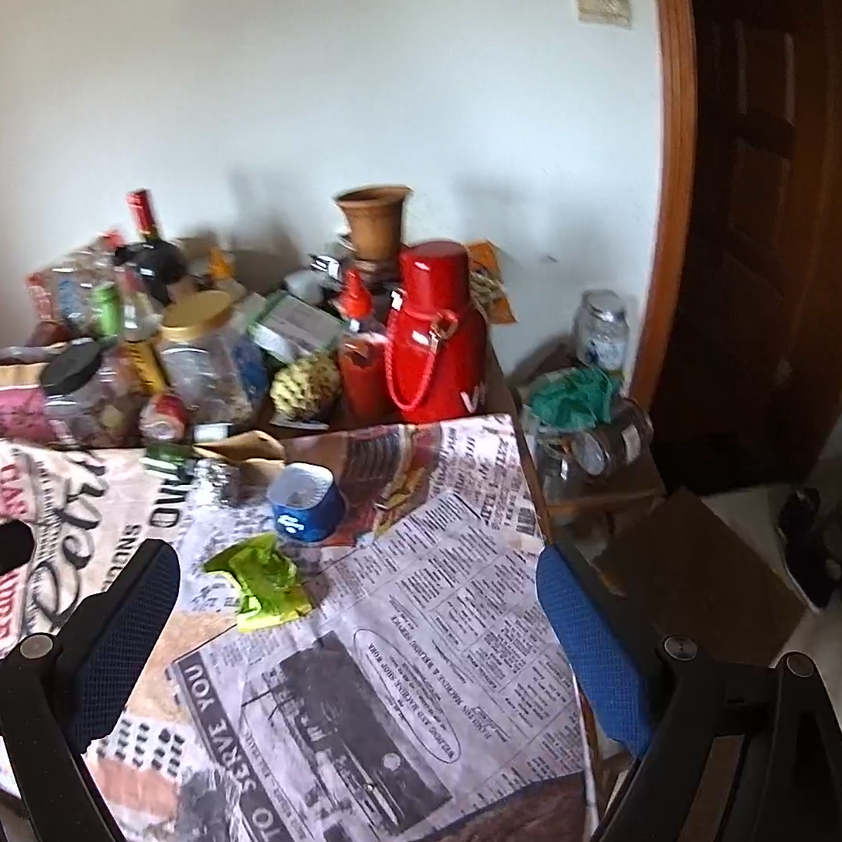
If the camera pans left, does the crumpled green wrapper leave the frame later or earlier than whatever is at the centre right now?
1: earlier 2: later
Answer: 2
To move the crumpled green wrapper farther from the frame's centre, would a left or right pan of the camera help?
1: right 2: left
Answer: 1
